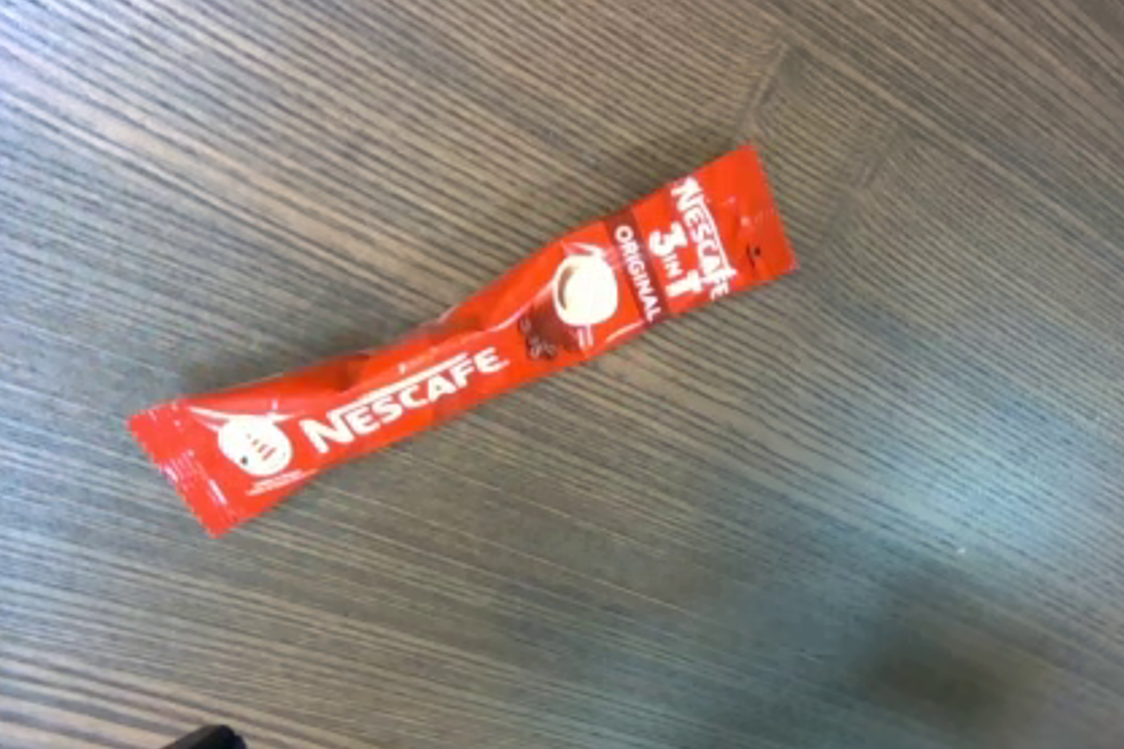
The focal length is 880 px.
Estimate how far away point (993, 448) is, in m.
0.271
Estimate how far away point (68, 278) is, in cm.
18.7
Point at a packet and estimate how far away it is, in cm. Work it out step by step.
Pixel: (241, 440)
Edges: (168, 478), (774, 210)
Apparent size = sqrt((774 - 168)**2 + (478 - 210)**2) = 663 px
True size ~ 15.4 cm
Depth = focal length * true size / apparent size = 880 * 15.4 / 663 = 20.4 cm
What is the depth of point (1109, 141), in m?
0.244
